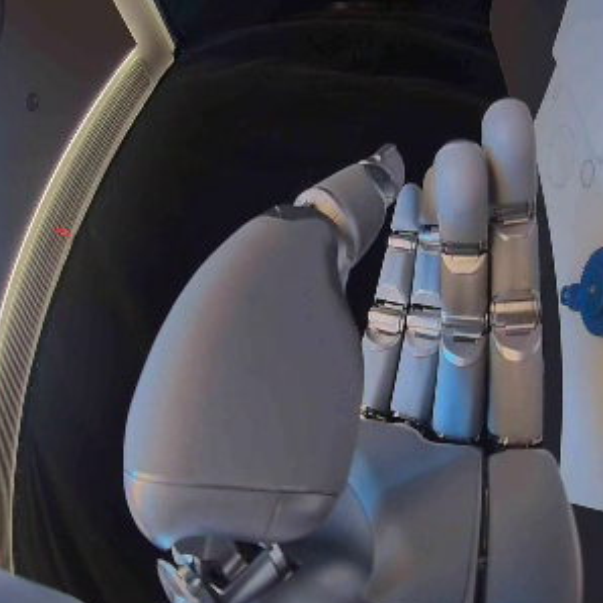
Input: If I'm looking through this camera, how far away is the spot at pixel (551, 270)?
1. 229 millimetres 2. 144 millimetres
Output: 1. 229 millimetres
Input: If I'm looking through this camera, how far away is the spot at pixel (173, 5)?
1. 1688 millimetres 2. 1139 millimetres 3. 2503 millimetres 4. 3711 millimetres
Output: 2. 1139 millimetres
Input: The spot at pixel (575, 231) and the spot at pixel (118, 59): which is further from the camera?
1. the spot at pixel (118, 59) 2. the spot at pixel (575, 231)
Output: 1. the spot at pixel (118, 59)
